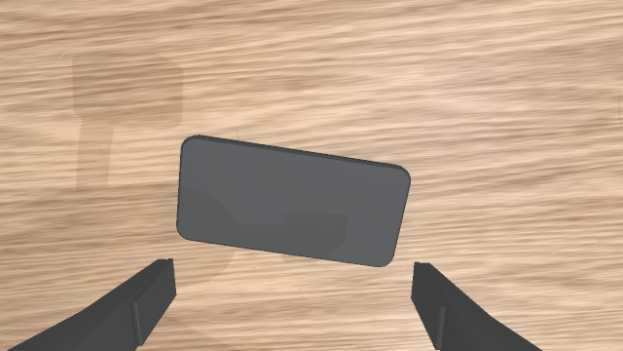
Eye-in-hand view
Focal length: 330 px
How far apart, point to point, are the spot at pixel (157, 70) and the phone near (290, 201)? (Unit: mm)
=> About 111 mm, straight-line.
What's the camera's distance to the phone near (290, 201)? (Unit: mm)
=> It's roughly 206 mm from the lens.
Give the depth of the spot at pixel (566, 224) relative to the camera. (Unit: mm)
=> It's 217 mm away.
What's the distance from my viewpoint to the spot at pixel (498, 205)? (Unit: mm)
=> Approximately 215 mm.
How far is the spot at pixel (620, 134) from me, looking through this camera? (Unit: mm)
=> About 203 mm.
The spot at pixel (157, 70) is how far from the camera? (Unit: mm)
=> It's 197 mm away.
